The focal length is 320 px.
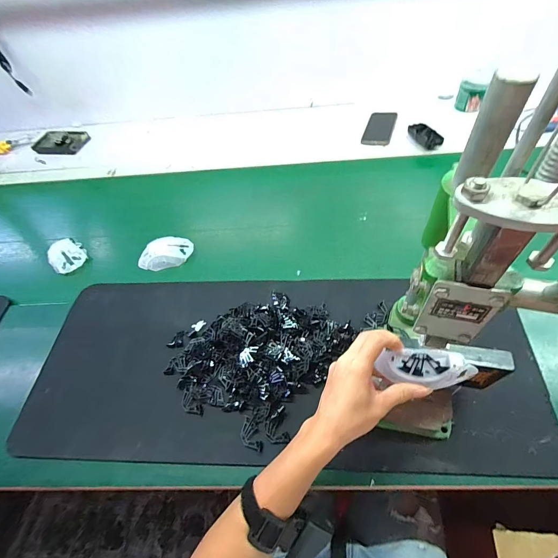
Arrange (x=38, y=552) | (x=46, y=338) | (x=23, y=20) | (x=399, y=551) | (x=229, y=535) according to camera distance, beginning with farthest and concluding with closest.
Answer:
(x=23, y=20), (x=38, y=552), (x=46, y=338), (x=399, y=551), (x=229, y=535)

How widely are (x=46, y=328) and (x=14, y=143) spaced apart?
0.819 meters

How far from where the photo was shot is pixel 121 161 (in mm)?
1173

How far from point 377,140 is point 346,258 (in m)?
0.416

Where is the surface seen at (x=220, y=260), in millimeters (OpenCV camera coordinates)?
(-117, -40, 664)

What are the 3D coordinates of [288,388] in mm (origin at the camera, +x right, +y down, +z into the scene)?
(16, 164, 481)

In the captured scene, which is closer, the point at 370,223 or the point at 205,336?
the point at 205,336

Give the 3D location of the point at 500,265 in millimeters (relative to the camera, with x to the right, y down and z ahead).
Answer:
(147, -9, 199)

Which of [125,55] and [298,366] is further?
[125,55]

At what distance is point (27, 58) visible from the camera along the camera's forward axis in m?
1.028

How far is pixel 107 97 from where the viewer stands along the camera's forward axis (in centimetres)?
130.9

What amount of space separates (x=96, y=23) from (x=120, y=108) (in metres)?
0.288

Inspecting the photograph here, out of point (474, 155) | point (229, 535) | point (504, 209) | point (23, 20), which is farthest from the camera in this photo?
point (23, 20)

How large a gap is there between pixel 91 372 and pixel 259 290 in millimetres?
307

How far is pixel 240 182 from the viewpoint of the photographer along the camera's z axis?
85.1 centimetres

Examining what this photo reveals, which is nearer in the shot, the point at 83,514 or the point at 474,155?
the point at 474,155

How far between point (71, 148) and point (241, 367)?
94.6cm

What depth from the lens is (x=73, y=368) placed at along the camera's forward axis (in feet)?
1.805

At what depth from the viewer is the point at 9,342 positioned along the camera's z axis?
0.579m

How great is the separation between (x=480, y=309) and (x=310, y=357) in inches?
11.57

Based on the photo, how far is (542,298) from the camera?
24.4 centimetres

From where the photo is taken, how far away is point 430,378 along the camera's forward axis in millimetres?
340

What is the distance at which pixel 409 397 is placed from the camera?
34.3 cm
